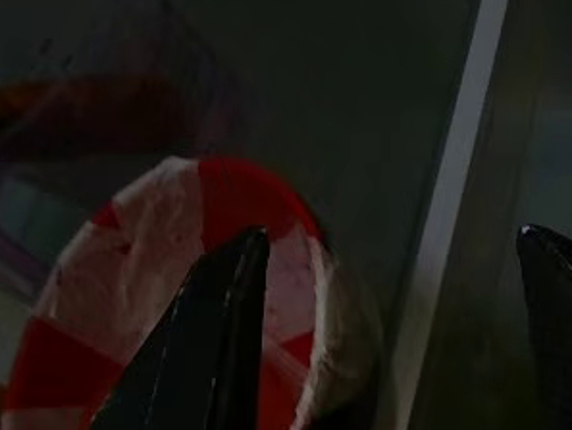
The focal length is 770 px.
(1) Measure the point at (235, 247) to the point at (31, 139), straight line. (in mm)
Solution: Around 211 millimetres.
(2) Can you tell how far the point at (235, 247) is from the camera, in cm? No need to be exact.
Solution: Around 10 centimetres.
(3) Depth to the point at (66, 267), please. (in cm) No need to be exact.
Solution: Around 28 centimetres.
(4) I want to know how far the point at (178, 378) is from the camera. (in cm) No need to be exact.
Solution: Around 8 centimetres.
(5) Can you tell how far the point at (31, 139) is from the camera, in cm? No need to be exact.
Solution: Around 29 centimetres.
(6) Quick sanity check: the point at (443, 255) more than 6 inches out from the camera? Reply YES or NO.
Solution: YES.
